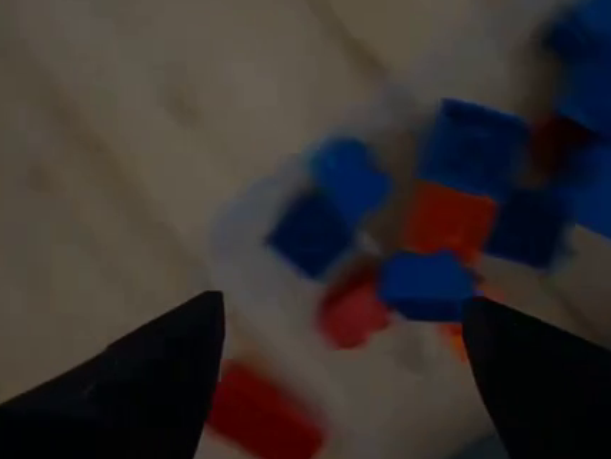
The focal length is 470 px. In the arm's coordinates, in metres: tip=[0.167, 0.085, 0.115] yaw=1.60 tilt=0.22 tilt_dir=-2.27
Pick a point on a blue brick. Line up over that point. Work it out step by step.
Blue brick: at (309, 236)
Spot straight below the gripper: (365, 227)
Gap right in the image ≈ -0.025 m
Gap up in the image ≈ -0.006 m
Image right, in the arm's axes = (cos(yaw), sin(yaw)) = (cos(1.60), sin(1.60)) = (-0.029, 1.000)
Image up, in the arm's axes = (-sin(yaw), cos(yaw)) = (-1.000, -0.029)
Move = gap right · image right + gap up · image up = -0.025 · (-0.029, 1.000) + (-0.006) · (-1.000, -0.029) = (0.007, -0.025) m
New position = tip + move = (0.167, 0.085) + (0.007, -0.025) = (0.174, 0.060) m
Distance to move = √(0.007² + (-0.025)²) = 0.026 m
Lined up to begin with (within 0.02 m)? 0.026 ≥ 0.02, so no
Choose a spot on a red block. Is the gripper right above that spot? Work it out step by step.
Red block: at (254, 418)
Spot straight below the gripper: (365, 227)
Gap right in the image ≈ -0.055 m
Gap up in the image ≈ -0.108 m
Image right, in the arm's axes = (cos(yaw), sin(yaw)) = (cos(1.60), sin(1.60)) = (-0.029, 1.000)
Image up, in the arm's axes = (-sin(yaw), cos(yaw)) = (-1.000, -0.029)
Move = gap right · image right + gap up · image up = -0.055 · (-0.029, 1.000) + (-0.108) · (-1.000, -0.029) = (0.110, -0.052) m
New position = tip + move = (0.167, 0.085) + (0.110, -0.052) = (0.277, 0.033) m
Distance to move = √(0.110² + (-0.052)²) = 0.122 m
Lined up (within 0.02 m)? 0.122 ≥ 0.02, so no
